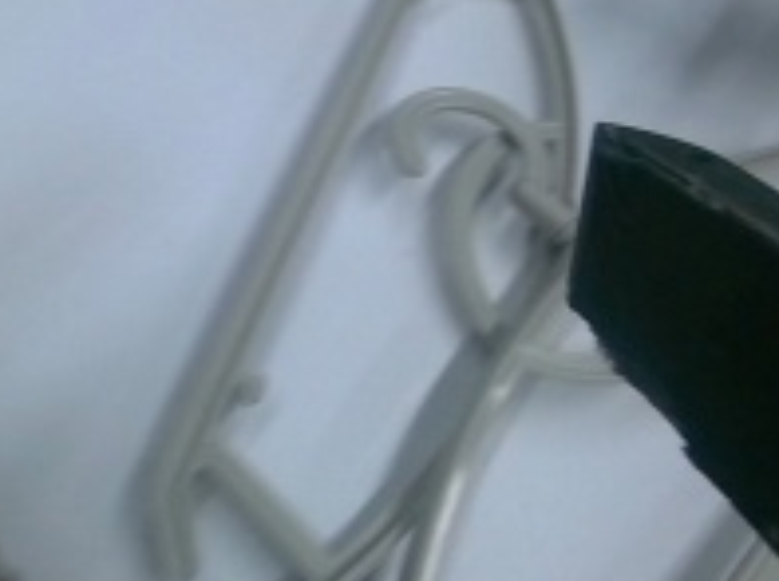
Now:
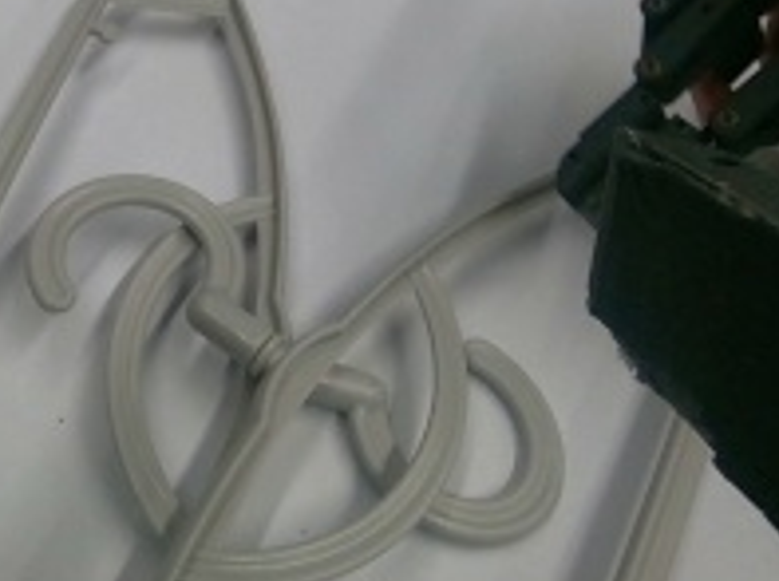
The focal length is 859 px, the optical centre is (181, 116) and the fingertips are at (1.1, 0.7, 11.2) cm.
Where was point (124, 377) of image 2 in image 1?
[457, 228]
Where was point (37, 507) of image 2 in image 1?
[394, 304]
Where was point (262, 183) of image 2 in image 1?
[558, 112]
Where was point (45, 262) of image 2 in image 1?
[403, 139]
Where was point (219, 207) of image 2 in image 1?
[528, 123]
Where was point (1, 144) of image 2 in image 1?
[363, 50]
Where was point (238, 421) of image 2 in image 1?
[545, 273]
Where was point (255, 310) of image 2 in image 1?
[556, 200]
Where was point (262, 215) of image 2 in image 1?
[559, 135]
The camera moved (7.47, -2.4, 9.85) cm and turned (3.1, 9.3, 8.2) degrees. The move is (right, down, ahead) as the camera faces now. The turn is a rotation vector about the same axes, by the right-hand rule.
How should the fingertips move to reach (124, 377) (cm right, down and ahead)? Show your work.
Match in image 1: (457, 228)
Lens distortion: small
With the camera's turn undone = (457, 228) rotated by (-3.1, -9.3, -8.2) degrees = (327, 241)
Shift in x = 327 - 124 = 203 px
Pixels from centre = 327 - 181 = 146 px
Depth = (focal length * move right - pixels from centre * move ahead) / shift = (859 * 7.47 - 146 * 9.85) / 203 = (6416.73 - 1438.1) / 203 = 4978.63 / 203 = 24.5 cm
Right of the camera = (x - centre x) * depth / focal length = (124 - 181) * 24.5 / 859 = -1.6 cm
Down from the camera = (y - centre y) * depth / focal length = (377 - 116) * 24.5 / 859 = 7.4 cm
From the fingertips = (right, down, depth) - fingertips = (-1.6, 7.4, 24.5) - (1.1, 0.7, 11.2) = (-2.7, 6.7, 13.3) cm
Between the fingers? no
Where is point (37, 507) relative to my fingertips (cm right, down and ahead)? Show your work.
Match in image 1: (394, 304)
Lens distortion: small
With the camera's turn undone = (394, 304) rotated by (-3.1, -9.3, -8.2) degrees = (280, 325)
Shift in x = 280 - 37 = 243 px
Pixels from centre = 280 - 181 = 99 px
Depth = (focal length * move right - pixels from centre * move ahead) / shift = (859 * 7.47 - 99 * 9.85) / 243 = (6416.73 - 975.15) / 243 = 5441.58 / 243 = 22.4 cm
Right of the camera = (x - centre x) * depth / focal length = (37 - 181) * 22.4 / 859 = -3.8 cm
Down from the camera = (y - centre y) * depth / focal length = (507 - 116) * 22.4 / 859 = 10.2 cm
From the fingertips = (right, down, depth) - fingertips = (-3.8, 10.2, 22.4) - (1.1, 0.7, 11.2) = (-4.9, 9.5, 11.2) cm
Between the fingers? no
